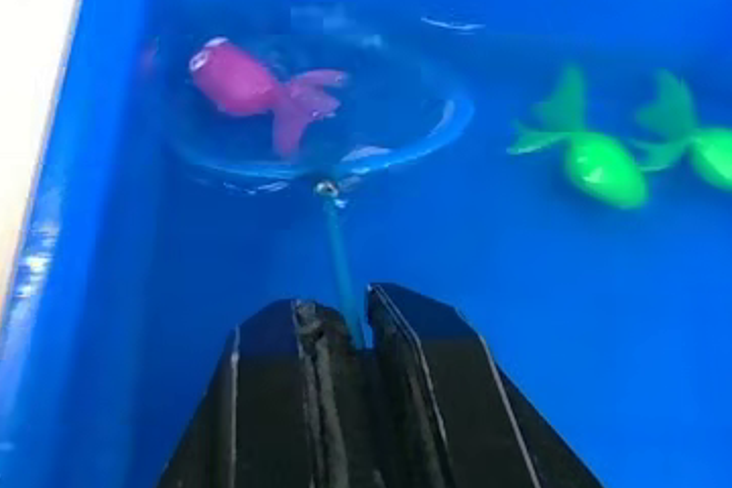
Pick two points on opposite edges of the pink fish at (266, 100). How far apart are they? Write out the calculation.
Physical size ≈ 3.3 cm
Opposite edges: (191, 79), (322, 117)
Size in the image = √((322 − 191)² + (117 − 79)²) = 136 px
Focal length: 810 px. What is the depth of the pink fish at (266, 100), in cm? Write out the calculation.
Depth = focal length × physical size ÷ size in the image = 810 × 3.3 ÷ 136 = 19.7 cm
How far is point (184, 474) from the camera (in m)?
0.065
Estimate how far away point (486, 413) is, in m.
0.066
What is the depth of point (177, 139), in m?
0.190
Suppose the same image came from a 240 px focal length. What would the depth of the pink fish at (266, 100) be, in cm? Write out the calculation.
Depth = focal length × physical size ÷ size in the image = 240 × 3.3 ÷ 136 = 5.8 cm
